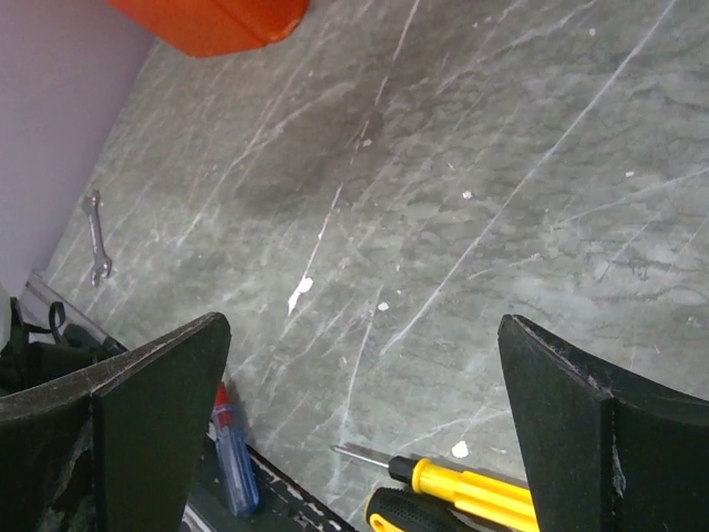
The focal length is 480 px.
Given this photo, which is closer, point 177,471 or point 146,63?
point 177,471

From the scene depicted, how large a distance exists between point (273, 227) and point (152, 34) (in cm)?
51.4

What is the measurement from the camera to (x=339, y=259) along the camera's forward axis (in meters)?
0.370

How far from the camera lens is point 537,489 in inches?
4.38

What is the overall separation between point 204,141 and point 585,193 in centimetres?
42.7

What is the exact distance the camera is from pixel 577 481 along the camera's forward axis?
0.287ft

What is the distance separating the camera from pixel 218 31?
539 millimetres

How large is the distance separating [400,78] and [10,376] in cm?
42.1

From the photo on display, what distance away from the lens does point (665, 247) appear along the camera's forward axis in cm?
23.6

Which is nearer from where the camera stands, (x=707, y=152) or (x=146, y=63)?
(x=707, y=152)

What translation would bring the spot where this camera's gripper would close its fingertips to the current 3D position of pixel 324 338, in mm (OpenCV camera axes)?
(-25, 35, 206)

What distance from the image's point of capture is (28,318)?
26.83 inches

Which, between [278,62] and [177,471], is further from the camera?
[278,62]

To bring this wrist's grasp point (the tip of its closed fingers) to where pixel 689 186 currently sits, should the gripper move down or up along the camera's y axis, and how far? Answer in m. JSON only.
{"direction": "up", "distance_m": 0.059}

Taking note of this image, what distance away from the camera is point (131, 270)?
0.561 m

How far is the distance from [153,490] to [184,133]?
54.9 centimetres

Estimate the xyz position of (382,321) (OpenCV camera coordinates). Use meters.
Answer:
(0.020, 0.038, 0.328)

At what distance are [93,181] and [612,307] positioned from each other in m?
0.705

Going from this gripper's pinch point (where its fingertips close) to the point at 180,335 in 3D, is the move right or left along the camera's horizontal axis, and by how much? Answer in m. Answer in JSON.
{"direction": "left", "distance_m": 0.047}

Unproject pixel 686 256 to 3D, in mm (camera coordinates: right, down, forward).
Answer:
(166, -5, 229)

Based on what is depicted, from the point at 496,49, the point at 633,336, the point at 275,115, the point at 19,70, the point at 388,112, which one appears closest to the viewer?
the point at 633,336

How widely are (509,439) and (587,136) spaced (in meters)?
0.182

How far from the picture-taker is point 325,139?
42.7 cm

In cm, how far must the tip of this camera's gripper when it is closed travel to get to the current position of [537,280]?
16.0

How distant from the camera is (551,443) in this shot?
101mm

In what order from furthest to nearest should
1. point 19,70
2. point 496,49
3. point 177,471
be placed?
point 19,70
point 496,49
point 177,471

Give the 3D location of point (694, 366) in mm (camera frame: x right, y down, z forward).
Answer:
(159, 47, 214)
